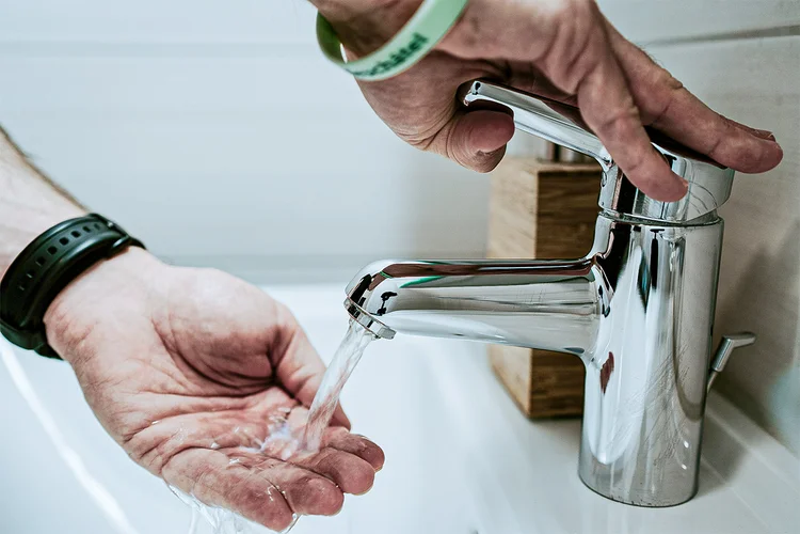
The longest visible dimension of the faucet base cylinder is one hundred eight millimetres.
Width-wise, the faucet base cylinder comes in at forty-seven millimetres.
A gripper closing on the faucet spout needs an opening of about twenty-nine millimetres.
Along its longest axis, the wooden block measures one hundred twenty millimetres.
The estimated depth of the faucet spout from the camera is four hundred one millimetres.
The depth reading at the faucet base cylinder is four hundred twenty-seven millimetres.
